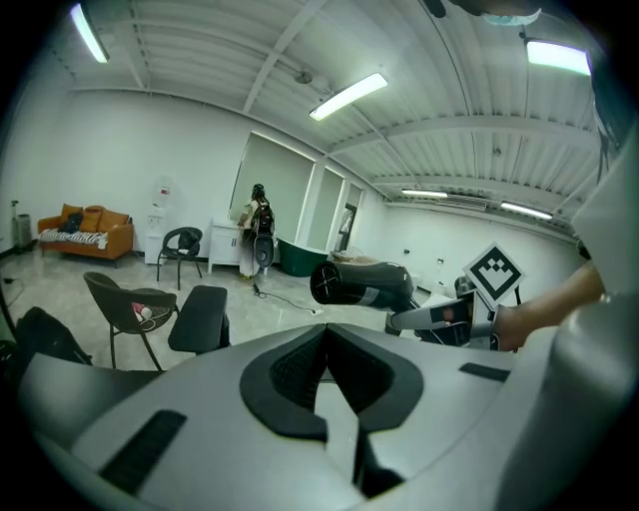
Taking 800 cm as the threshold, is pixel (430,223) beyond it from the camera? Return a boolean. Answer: False
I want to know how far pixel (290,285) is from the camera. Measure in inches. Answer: 95.5 in.
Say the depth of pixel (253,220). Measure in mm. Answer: 1990 mm.
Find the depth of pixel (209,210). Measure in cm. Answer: 216.7 cm.
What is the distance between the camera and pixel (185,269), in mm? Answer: 1785 mm.
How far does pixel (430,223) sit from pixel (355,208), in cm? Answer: 234.7 cm.
